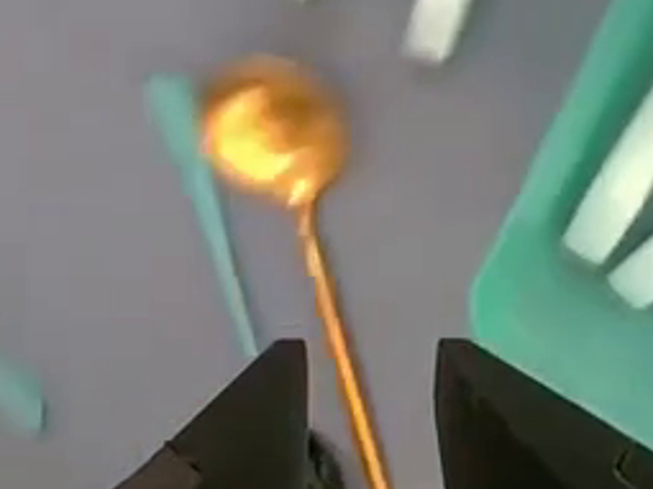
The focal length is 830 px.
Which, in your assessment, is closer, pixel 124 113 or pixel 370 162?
pixel 370 162

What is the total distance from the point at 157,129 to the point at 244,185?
4.1 cm

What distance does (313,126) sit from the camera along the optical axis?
10.36 inches

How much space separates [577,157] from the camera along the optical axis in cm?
24.6

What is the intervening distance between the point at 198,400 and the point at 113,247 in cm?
7.1

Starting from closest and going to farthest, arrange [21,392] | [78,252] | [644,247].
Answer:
1. [644,247]
2. [78,252]
3. [21,392]

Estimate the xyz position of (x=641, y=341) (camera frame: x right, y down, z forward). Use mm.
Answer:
(95, 29, 253)

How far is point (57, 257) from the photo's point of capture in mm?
349

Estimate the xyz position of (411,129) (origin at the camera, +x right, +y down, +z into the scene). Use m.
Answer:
(0.027, -0.037, 0.266)

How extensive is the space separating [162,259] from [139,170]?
0.118 feet

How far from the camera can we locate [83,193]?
1.090 ft

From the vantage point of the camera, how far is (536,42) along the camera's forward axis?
0.242 m

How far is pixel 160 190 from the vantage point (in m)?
0.315

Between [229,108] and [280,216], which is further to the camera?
[280,216]

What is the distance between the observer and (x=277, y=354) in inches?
3.86

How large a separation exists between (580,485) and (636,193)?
179 mm

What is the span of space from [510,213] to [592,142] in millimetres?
33

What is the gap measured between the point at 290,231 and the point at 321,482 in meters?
0.094

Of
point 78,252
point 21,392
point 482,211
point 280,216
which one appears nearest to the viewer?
point 482,211

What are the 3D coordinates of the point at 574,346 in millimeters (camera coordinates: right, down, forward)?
(78, 32, 263)

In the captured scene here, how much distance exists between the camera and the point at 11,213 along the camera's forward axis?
353 millimetres

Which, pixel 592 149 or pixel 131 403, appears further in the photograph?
pixel 131 403

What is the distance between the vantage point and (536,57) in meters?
0.243
